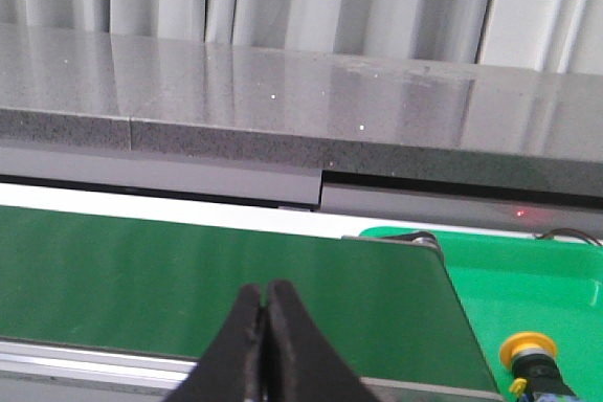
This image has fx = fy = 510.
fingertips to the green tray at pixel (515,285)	41.3 centimetres
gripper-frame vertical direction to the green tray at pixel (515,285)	down
